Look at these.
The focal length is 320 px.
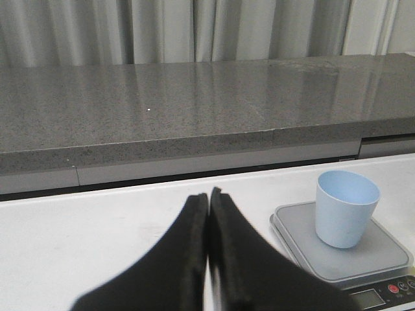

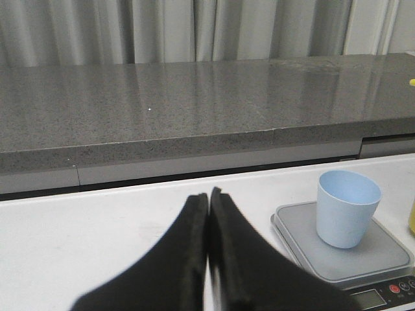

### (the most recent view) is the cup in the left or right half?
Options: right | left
right

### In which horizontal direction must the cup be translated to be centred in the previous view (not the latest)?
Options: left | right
left

